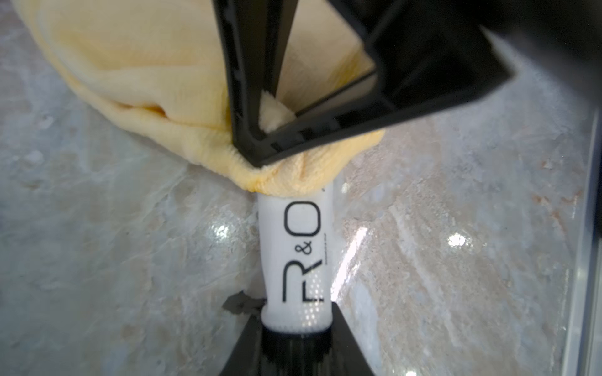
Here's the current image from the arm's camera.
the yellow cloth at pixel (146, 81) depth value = 8.5 cm
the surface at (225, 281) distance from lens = 9.8 cm
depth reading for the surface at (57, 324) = 8.4 cm
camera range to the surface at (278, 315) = 7.2 cm
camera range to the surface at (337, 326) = 7.6 cm
